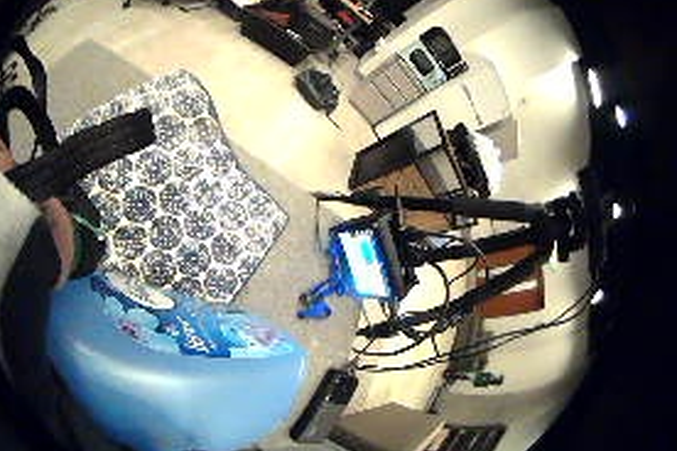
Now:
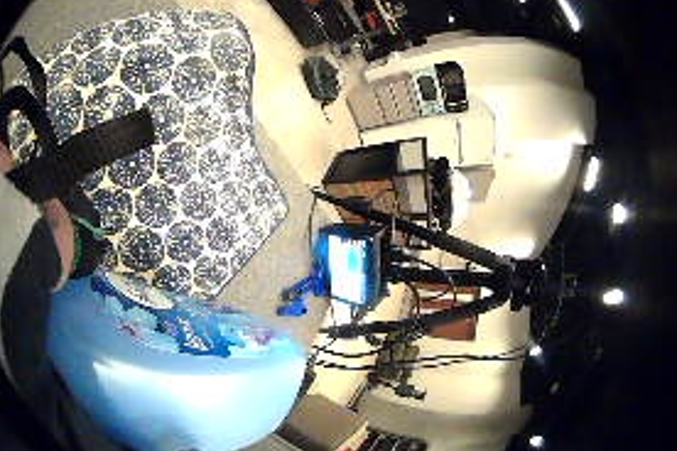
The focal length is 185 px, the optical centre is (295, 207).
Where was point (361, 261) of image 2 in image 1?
[373, 249]
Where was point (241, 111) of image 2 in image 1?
[218, 143]
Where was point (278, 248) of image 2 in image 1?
[285, 254]
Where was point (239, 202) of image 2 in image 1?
[236, 218]
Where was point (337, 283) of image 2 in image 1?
[358, 279]
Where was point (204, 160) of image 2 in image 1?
[198, 191]
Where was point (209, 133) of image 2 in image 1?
[195, 168]
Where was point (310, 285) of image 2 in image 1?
[330, 286]
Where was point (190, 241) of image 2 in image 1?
[197, 257]
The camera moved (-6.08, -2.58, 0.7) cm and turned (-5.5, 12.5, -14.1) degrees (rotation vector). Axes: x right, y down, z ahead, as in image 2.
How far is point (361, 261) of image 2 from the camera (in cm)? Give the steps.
Same point in image 1: (373, 249)
Lens distortion: small
With the camera's turn undone = (373, 249) rotated by (5.5, -12.5, 14.1) degrees = (319, 240)
Parallax in x = 319 - 361 = -42 px
Pixels from centre = 319 - 295 = 24 px
Depth = (focal length * move right - pixels from centre * move ahead) / parallax = (185 * (-6.08) - 24 * 0.7) / (-42) = (-1124.8 - 16.8) / (-42) = -1141.6 / (-42) = 27.2 cm
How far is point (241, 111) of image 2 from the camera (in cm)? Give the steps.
Same point in image 1: (218, 143)
Lens distortion: too large to triangulate
Depth by eye ~ 18.1 cm
